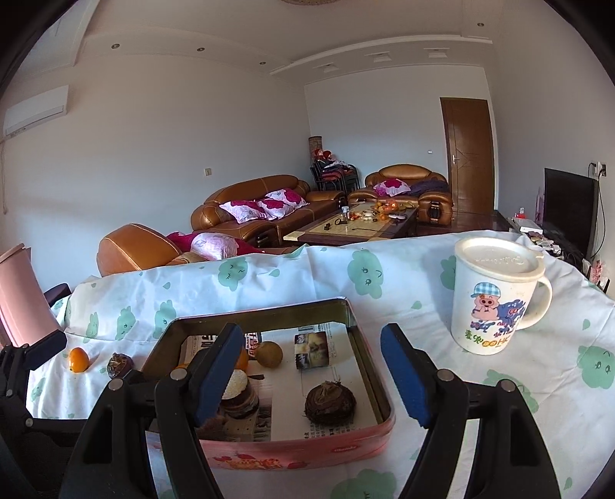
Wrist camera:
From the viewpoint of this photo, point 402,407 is 155 millimetres away.
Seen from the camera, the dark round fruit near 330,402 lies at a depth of 149 millimetres.
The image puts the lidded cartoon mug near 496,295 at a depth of 149 millimetres.
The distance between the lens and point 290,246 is 1884 millimetres.
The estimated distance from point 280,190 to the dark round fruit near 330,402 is 3240 millimetres.
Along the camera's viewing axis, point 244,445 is 101 millimetres out.
